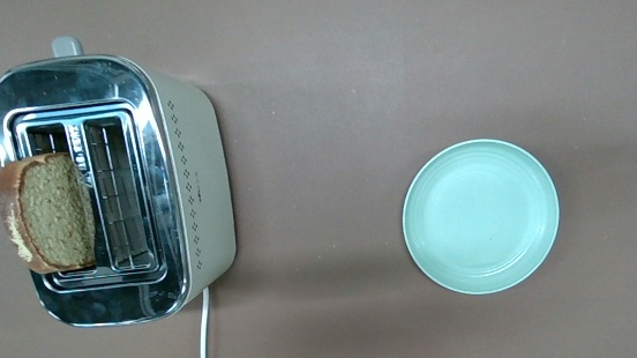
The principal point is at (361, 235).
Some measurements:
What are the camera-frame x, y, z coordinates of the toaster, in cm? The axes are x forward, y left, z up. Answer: (43.4, 17.0, 4.9)
